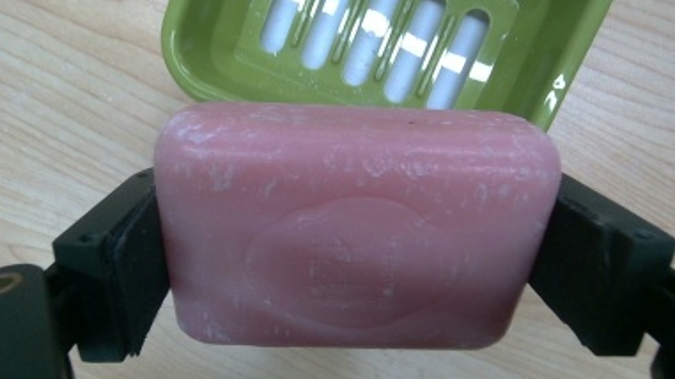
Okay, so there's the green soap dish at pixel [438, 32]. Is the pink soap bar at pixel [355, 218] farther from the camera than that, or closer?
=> closer
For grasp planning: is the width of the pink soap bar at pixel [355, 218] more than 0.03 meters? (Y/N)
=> Y
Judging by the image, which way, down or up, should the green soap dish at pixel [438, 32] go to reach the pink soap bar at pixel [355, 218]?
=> down
